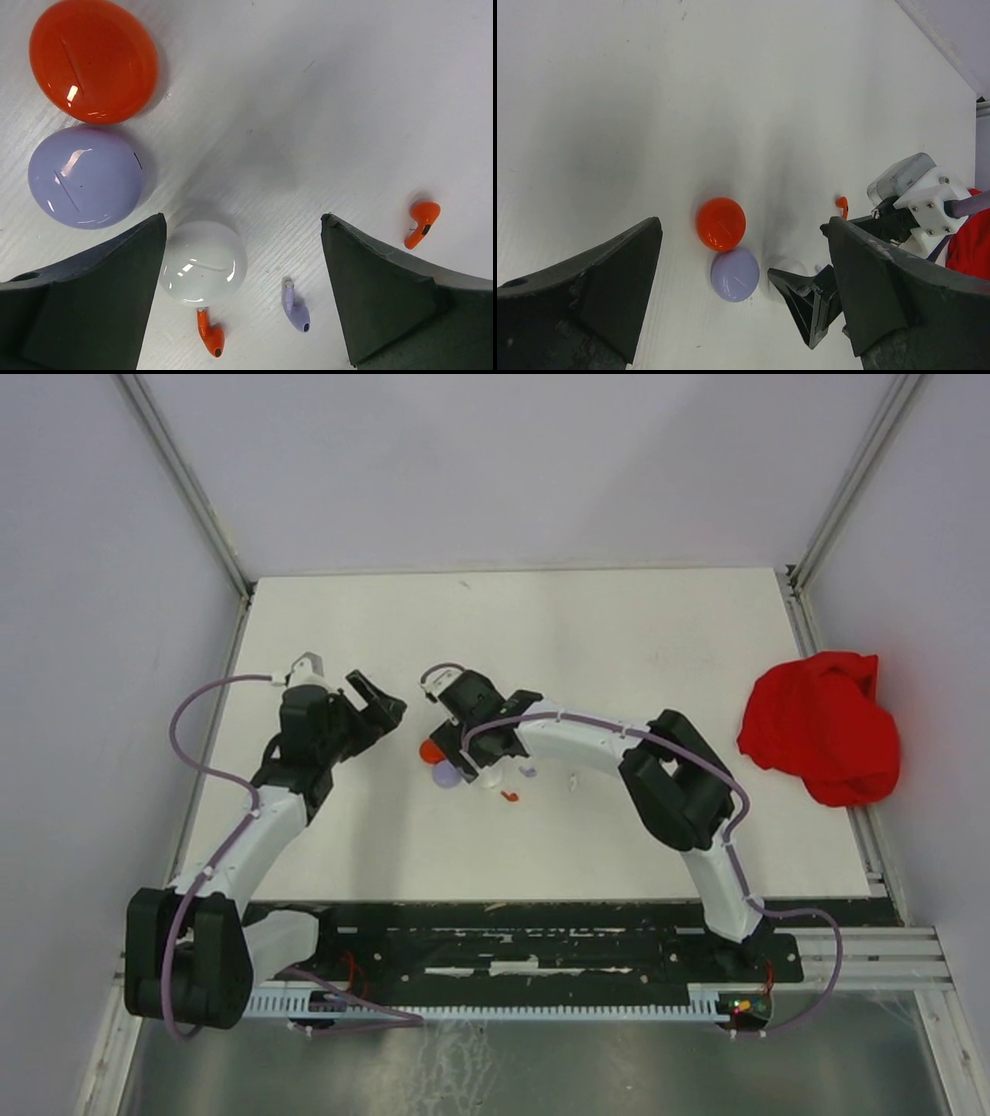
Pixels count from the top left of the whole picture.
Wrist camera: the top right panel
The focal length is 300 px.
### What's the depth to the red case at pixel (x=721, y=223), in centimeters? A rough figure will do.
It's 27 centimeters away.

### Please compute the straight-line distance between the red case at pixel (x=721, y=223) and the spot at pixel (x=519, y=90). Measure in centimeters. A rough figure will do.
~18 centimeters

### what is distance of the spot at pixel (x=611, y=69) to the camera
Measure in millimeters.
236 millimeters from the camera.

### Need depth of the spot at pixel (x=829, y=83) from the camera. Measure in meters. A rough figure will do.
The camera is 0.40 meters from the spot at pixel (x=829, y=83).

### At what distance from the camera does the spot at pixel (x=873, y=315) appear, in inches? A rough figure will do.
4 inches, roughly.

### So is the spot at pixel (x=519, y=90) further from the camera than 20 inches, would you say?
no

